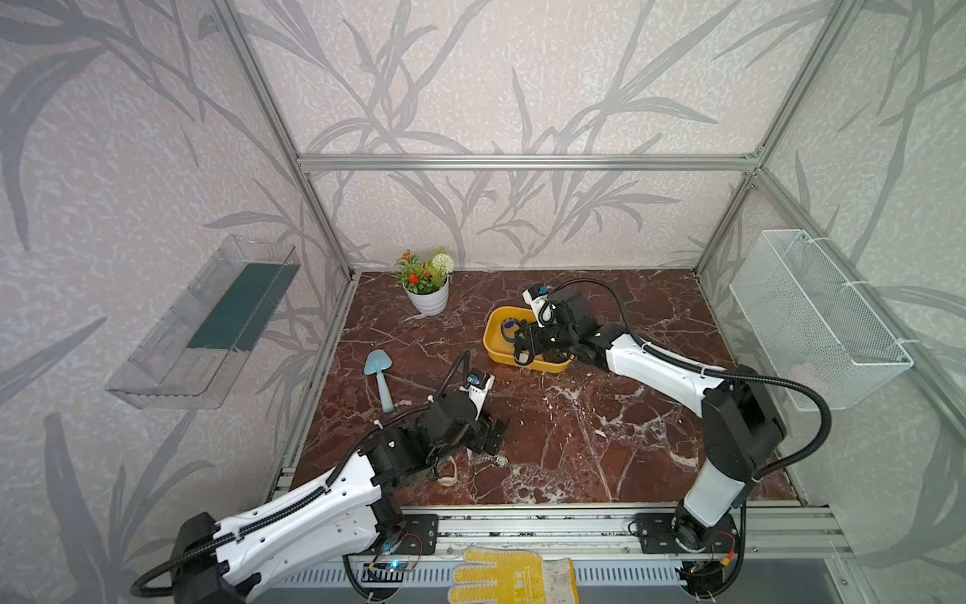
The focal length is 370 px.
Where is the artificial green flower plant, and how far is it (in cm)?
(419, 277), 100.5 cm
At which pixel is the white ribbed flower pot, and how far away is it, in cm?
(433, 302), 106.4 cm
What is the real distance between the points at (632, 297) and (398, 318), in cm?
72.5
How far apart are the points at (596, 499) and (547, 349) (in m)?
0.34
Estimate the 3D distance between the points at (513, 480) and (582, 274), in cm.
67.5
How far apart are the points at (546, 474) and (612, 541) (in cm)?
17.7
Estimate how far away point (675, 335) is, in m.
1.07
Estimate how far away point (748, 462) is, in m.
0.46
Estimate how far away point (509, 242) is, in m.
1.20
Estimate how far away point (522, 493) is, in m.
0.81
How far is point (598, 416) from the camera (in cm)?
91.1
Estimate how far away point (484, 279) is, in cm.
120.9
